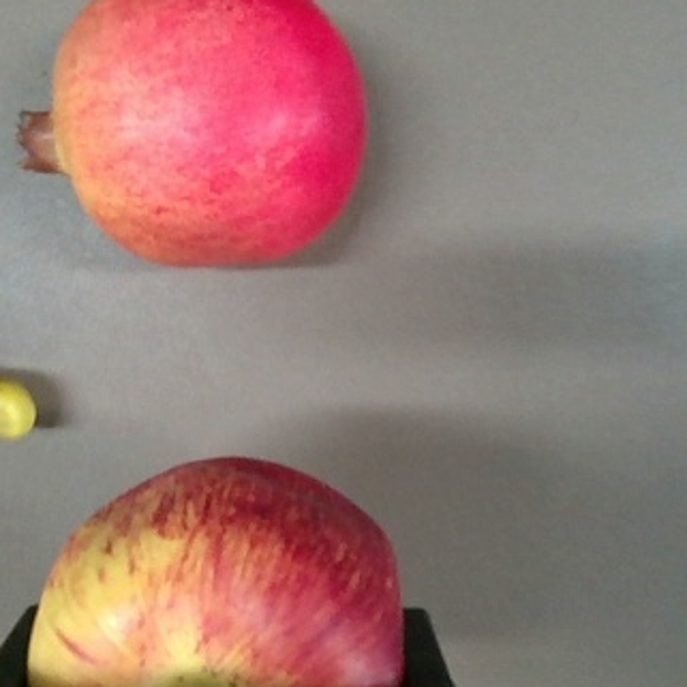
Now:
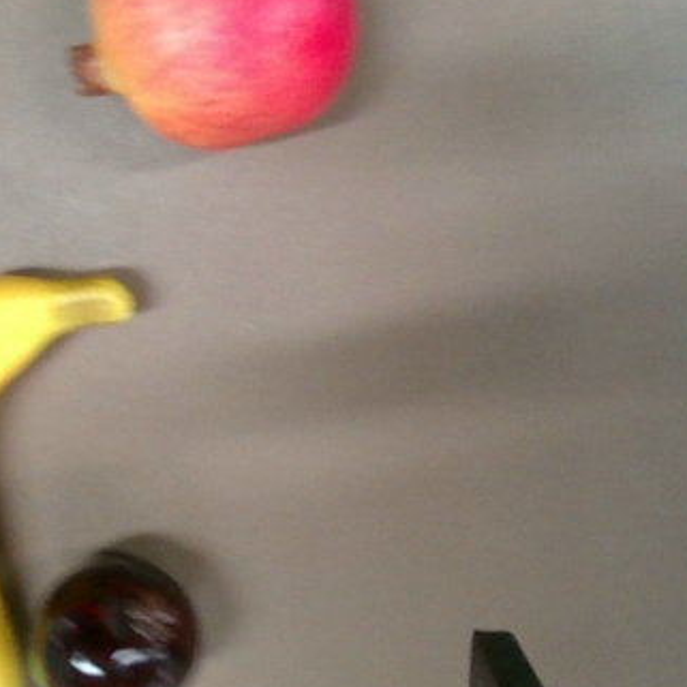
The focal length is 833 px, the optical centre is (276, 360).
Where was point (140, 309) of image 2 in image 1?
[42, 425]
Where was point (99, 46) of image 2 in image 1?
[53, 116]
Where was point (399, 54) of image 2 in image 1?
[406, 204]
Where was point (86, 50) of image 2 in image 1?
[41, 118]
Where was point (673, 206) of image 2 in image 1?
out of view
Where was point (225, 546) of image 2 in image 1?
out of view
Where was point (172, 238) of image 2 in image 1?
[103, 352]
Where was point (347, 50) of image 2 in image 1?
[343, 185]
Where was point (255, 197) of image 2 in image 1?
[209, 327]
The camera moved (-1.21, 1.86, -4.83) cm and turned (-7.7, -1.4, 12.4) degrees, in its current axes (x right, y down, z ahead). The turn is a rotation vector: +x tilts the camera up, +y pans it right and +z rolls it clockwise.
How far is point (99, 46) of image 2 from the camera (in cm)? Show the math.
Same point in image 1: (53, 116)
Lens distortion: small
Corrected for the turn = (53, 116) rotated by (7.7, 1.4, -12.4) degrees = (4, 47)
Shift in x = 4 − 99 = -95 px
Pixels from centre = 4 − 276 = -272 px
Depth = (focal length × move right − pixels from centre × move ahead) ÷ shift = (833 × (-1.21) − (-272) × (-4.83)) ÷ (-95) = (-1007.93 − 1313.76) ÷ (-95) = -2321.69 ÷ (-95) = 24.4 cm
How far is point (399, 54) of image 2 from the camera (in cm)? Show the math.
Same point in image 1: (406, 204)
Lens distortion: small
Corrected for the turn = (406, 204) rotated by (7.7, 1.4, -12.4) degrees = (382, 56)
Shift in x = 382 − 399 = -17 px
Pixels from centre = 382 − 276 = 106 px
Depth = (focal length × move right − pixels from centre × move ahead) ÷ shift = (833 × (-1.21) − 106 × (-4.83)) ÷ (-17) = (-1007.93 − (-511.98)) ÷ (-17) = -495.95 ÷ (-17) = 29.2 cm
